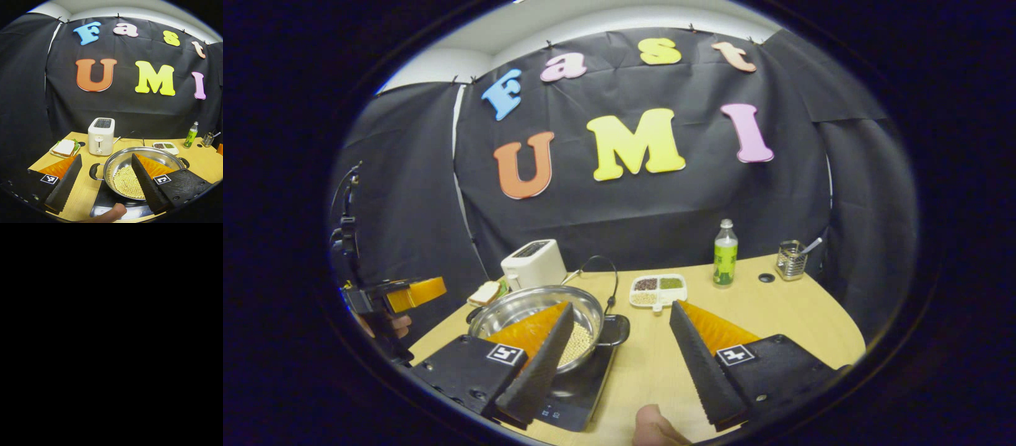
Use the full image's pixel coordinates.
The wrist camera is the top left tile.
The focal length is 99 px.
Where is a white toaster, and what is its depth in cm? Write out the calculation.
Pixel: (101, 135)
Edge pixels: (88, 135), (113, 137)
Size in pixels = sqrt((113 - 88)^2 + (137 - 135)^2) = 25 px
True size ≈ 10.7 cm
Distance from the camera = focal length * true size / size in pixels = 99 * 10.7 / 25 = 42.4 cm
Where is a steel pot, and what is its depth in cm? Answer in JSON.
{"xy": [118, 161], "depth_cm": 28.4}
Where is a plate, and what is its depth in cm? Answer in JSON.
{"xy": [55, 152], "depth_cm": 35.6}
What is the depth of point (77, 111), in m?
0.69
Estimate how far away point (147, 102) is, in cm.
66.2
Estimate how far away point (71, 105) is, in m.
0.68
